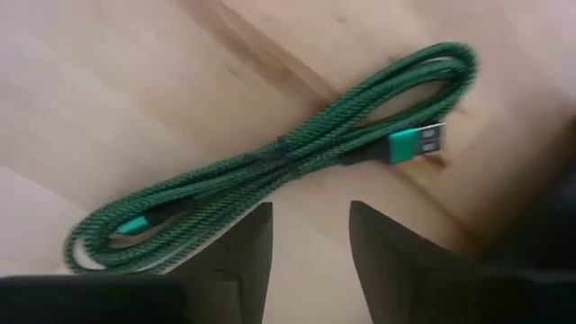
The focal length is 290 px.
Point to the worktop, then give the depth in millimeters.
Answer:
(108, 81), 105 millimeters

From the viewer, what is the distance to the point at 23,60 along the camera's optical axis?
0.326ft

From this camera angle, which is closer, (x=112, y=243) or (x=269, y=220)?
(x=269, y=220)

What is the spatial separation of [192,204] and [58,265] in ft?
0.213

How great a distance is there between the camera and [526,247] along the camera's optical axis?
0.446 ft

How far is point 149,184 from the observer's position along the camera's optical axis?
0.118 metres

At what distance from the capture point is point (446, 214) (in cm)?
14.4

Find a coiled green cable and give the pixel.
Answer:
(279, 157)

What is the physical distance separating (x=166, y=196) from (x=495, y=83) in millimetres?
148

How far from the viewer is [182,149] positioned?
116 mm

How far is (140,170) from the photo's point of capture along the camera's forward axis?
116 millimetres

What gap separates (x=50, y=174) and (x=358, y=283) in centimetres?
14.4

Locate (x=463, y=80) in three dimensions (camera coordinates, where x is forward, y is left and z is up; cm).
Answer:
(11.9, -7.3, 3.4)

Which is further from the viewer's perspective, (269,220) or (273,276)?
(273,276)

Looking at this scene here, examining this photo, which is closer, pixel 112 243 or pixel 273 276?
pixel 112 243

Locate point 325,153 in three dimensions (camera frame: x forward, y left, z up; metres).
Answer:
(0.115, -0.016, 0.004)

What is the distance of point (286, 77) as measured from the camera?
11.4 cm

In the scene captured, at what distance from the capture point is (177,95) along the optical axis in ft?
0.361

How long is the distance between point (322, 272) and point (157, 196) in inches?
3.35
